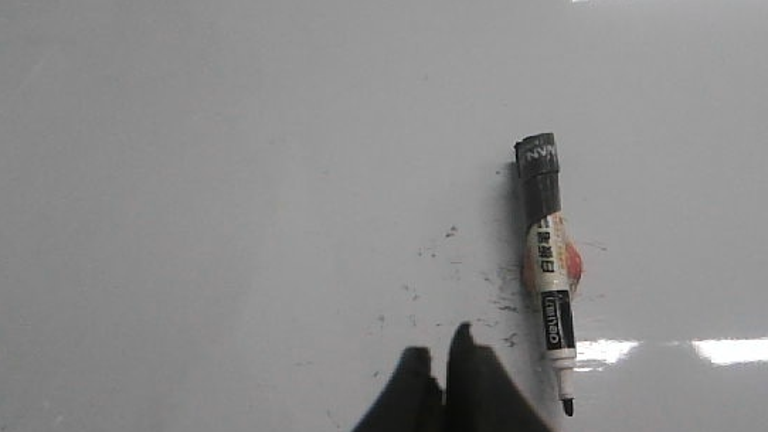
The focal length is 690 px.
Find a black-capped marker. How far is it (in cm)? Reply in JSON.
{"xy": [549, 262], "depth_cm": 33.3}
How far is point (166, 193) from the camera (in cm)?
38.0
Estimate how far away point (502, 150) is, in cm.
37.6
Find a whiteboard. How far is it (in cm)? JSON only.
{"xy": [211, 142], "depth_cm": 38.6}
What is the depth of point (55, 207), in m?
0.382
